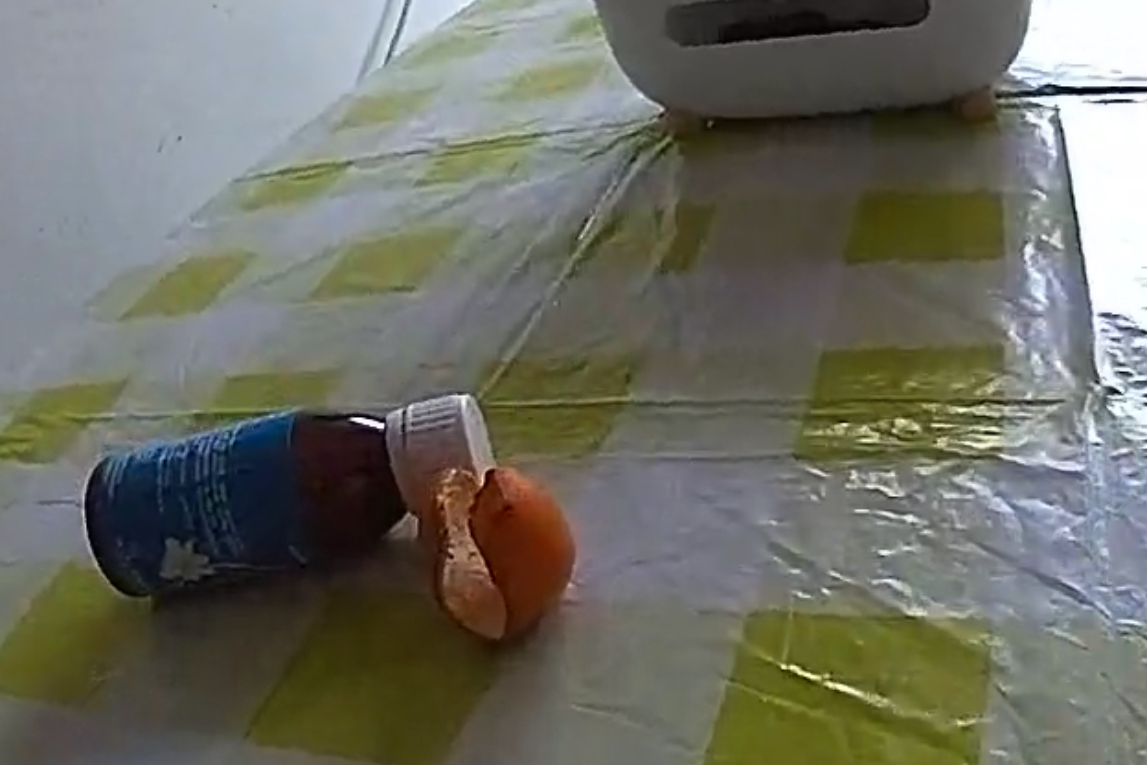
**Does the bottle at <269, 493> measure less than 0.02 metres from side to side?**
No.

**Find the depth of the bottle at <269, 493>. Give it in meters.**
~0.292 metres.

